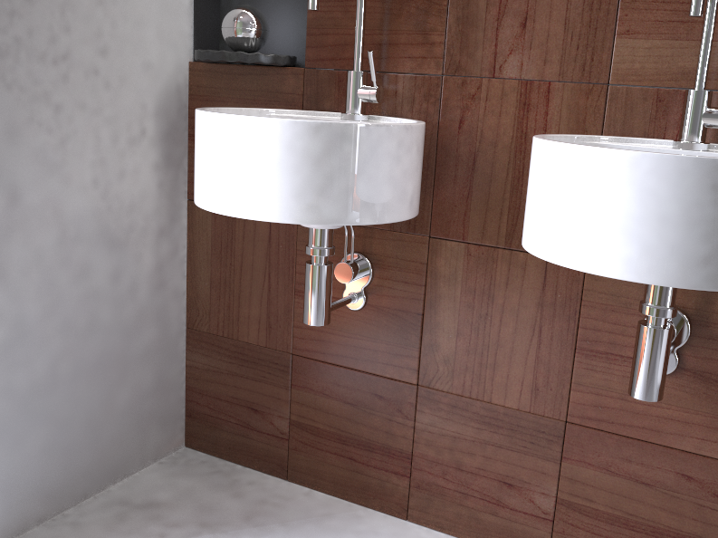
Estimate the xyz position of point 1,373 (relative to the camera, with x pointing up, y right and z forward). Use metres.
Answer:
(-0.20, -0.68, 1.53)

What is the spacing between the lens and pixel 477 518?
5.49 ft

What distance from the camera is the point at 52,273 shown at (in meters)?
1.59

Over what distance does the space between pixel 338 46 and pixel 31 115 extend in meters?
0.61

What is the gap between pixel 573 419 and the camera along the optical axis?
1.53 meters

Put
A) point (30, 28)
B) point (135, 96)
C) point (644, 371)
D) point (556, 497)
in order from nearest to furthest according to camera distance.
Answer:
1. point (644, 371)
2. point (30, 28)
3. point (556, 497)
4. point (135, 96)

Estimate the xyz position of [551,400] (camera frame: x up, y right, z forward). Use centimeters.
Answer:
(-25, 37, 155)

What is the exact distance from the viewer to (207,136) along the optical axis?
4.42ft

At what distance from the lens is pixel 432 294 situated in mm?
1636

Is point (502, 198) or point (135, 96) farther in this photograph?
point (135, 96)

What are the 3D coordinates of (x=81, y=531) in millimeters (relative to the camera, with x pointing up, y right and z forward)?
(-538, -569, 1655)

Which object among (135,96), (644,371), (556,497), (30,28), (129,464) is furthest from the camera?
(129,464)

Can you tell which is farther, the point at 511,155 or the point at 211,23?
the point at 211,23

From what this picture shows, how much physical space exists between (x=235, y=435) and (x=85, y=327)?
475mm

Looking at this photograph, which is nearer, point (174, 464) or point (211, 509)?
point (211, 509)

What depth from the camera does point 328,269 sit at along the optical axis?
1.55m

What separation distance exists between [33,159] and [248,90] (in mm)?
486

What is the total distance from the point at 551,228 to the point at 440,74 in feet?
1.81

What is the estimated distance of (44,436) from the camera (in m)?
1.64

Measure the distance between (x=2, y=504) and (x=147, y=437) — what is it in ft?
1.30

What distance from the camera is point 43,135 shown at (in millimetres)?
1521

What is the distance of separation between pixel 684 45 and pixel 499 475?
0.88m

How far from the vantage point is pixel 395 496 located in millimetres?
1765
